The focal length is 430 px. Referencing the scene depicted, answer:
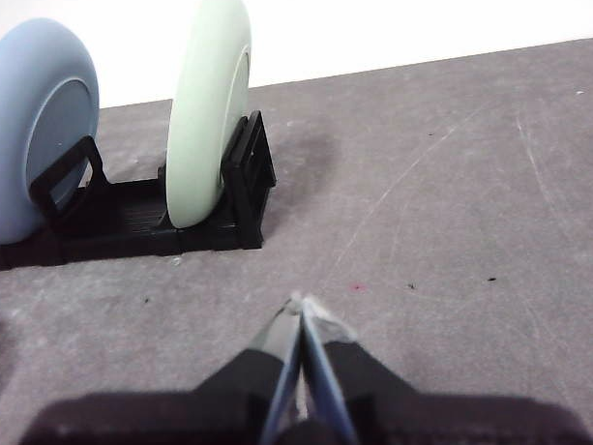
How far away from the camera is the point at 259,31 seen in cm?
71.6

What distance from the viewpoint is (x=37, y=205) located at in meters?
0.366

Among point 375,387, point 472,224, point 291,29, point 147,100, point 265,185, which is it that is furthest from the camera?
point 147,100

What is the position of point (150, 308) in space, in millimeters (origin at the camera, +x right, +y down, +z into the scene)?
(-108, 64, 327)

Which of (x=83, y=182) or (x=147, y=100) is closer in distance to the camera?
(x=83, y=182)

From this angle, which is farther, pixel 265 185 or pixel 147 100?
pixel 147 100

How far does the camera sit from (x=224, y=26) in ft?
0.960

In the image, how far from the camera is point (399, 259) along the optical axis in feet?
1.070

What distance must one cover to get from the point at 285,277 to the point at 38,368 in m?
0.177

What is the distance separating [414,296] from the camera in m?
0.292

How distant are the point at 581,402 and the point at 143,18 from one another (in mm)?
759

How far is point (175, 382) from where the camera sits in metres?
0.266

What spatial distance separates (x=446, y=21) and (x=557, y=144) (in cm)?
35.7

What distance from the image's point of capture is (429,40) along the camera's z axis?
70.7 cm

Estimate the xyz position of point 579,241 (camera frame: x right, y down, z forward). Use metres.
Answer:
(0.202, 0.013, 0.309)

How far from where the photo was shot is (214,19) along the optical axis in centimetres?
28.5

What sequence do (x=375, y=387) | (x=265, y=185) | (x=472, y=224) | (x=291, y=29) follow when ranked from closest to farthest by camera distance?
(x=375, y=387) < (x=472, y=224) < (x=265, y=185) < (x=291, y=29)

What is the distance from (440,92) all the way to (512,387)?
46.0 cm

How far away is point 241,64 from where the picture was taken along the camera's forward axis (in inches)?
13.11

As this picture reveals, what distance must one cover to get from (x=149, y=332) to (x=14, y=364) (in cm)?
9.2

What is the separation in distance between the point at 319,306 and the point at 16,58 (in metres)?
0.273

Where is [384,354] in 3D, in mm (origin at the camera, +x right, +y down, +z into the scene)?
(52, 78, 258)

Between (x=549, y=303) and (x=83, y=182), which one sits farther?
(x=83, y=182)
